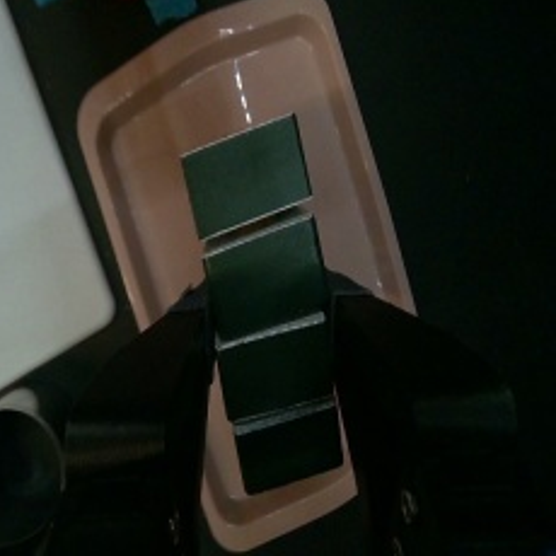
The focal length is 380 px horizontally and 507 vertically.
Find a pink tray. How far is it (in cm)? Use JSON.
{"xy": [180, 83], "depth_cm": 21.1}
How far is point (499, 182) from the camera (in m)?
0.236
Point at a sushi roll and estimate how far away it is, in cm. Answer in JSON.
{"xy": [259, 192], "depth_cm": 11.0}
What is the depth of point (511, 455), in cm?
7.1
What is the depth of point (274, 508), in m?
0.224
